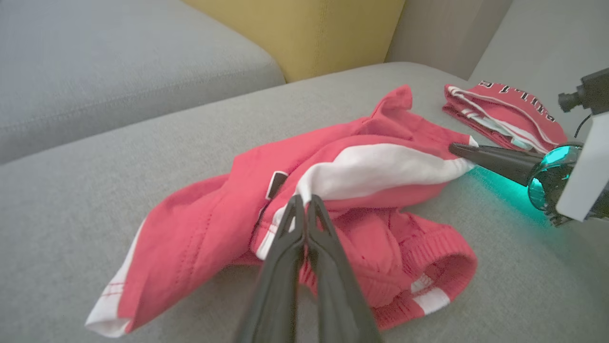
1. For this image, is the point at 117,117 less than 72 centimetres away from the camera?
yes
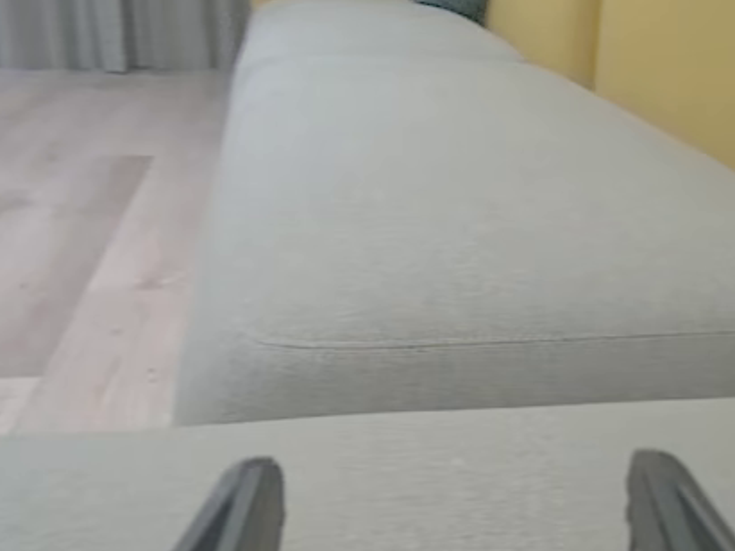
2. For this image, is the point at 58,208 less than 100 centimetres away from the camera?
no
